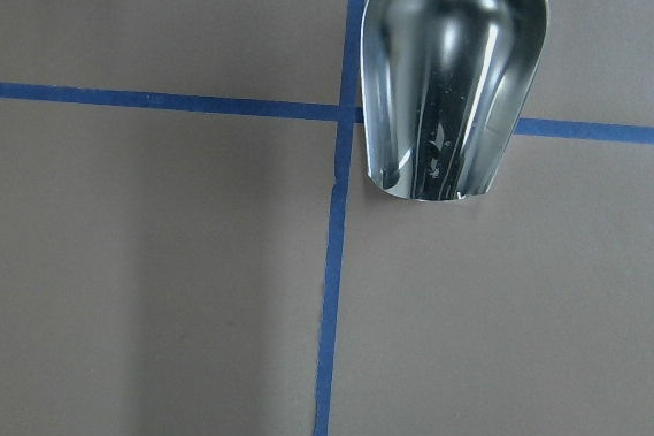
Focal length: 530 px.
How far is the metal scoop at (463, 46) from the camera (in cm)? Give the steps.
Real size ~ 9.6 cm
Edge pixels: (360, 46), (543, 46)
Size in pixels = 543 - 360 = 183 px
Depth = focal length * real size / size in pixels = 530 * 9.6 / 183 = 27.8 cm
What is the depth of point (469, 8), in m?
0.286
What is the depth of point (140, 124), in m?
0.341
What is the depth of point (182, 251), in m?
0.343
